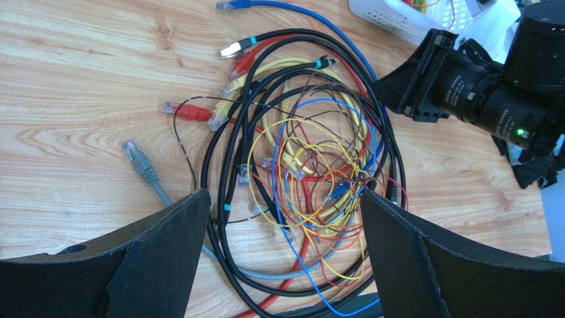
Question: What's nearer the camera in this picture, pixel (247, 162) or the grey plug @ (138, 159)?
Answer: grey plug @ (138, 159)

